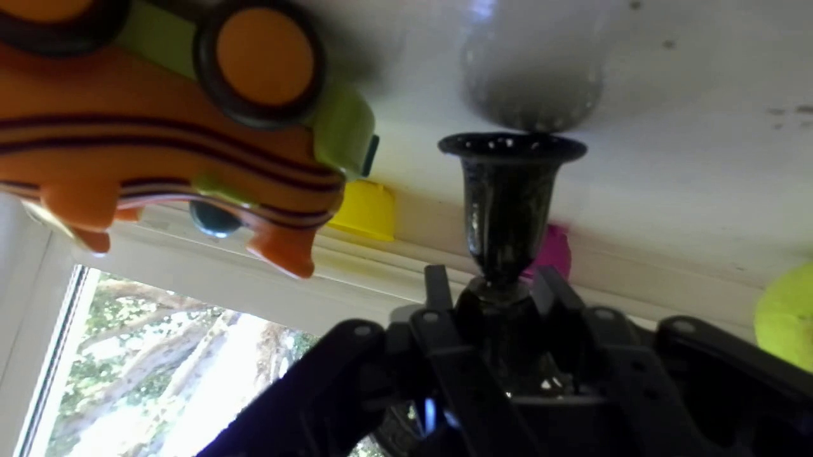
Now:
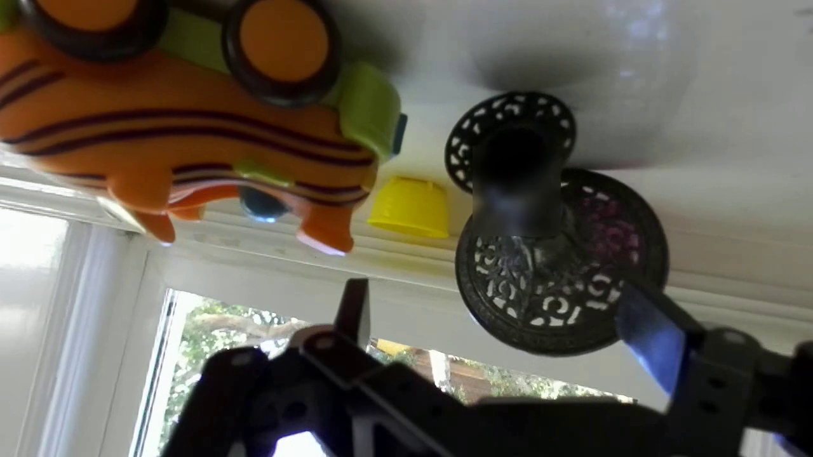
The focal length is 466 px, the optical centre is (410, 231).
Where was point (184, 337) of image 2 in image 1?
[91, 317]
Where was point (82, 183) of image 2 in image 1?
[9, 190]
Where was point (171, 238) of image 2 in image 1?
[105, 250]
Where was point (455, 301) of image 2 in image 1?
[390, 302]
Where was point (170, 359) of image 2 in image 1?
[73, 340]
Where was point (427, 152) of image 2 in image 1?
[384, 160]
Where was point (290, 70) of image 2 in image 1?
[270, 93]
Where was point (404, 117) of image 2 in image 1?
[376, 138]
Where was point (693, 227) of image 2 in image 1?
[619, 253]
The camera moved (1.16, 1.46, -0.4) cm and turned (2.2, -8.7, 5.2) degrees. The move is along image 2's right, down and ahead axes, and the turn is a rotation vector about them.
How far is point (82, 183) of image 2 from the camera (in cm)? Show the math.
In image 1: (9, 190)
Lens distortion: small
Corrected for the turn = (9, 190) rotated by (-2.2, 8.7, -5.2) degrees = (118, 241)
Parallax in y = 241 − 183 = 58 px
Pixels from centre = 241 − 231 = 10 px
Depth = (focal length × move down − pixels from centre × move ahead) ÷ parallax = (466 × 1.46 − 10 × (-0.4)) ÷ 58 = (680.36 − (-4)) ÷ 58 = 684.36 ÷ 58 = 11.8 cm
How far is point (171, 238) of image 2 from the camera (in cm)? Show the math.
In image 1: (105, 250)
Lens distortion: small
Corrected for the turn = (105, 250) rotated by (-2.2, 8.7, -5.2) degrees = (200, 288)
Parallax in y = 288 − 238 = 50 px
Pixels from centre = 288 − 231 = 57 px
Depth = (focal length × move down − pixels from centre × move ahead) ÷ parallax = (466 × 1.46 − 57 × (-0.4)) ÷ 50 = (680.36 − (-22.8)) ÷ 50 = 703.16 ÷ 50 = 14.1 cm
